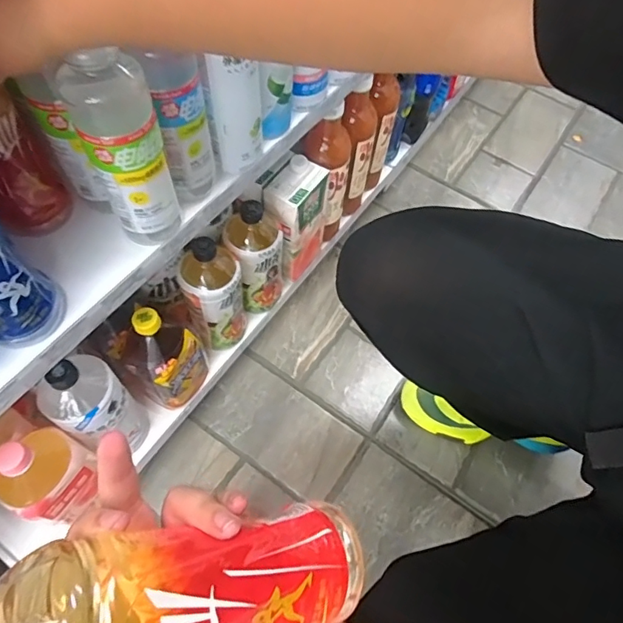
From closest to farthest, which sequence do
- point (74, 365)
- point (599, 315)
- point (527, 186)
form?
point (599, 315)
point (74, 365)
point (527, 186)

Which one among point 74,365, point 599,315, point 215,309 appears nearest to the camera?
point 599,315

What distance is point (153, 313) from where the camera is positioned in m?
0.57

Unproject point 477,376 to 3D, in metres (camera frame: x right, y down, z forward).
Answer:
(0.151, 0.059, 0.434)

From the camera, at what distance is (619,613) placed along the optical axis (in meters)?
0.36

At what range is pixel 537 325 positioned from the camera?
1.336 ft

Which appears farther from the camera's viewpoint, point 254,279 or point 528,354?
point 254,279

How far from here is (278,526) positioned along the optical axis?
27.5 centimetres

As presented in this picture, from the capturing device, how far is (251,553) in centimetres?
25.5

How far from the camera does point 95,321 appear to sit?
44.7cm

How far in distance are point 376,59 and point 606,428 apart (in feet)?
1.20

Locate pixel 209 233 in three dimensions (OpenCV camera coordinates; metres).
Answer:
(-0.145, -0.111, 0.676)

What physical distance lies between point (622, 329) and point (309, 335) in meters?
0.56

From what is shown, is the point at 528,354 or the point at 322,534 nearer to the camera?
the point at 322,534

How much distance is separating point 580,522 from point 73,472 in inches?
19.97

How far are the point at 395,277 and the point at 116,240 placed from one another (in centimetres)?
28.9

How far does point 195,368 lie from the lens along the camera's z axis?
2.199 ft

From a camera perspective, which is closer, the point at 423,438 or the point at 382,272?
the point at 382,272

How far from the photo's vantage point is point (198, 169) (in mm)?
484

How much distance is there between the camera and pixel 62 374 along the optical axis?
49.7 centimetres

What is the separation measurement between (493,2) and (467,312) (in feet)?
0.82

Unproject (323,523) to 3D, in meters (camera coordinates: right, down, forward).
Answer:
(0.007, 0.128, 0.288)

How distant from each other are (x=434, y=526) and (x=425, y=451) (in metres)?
0.12
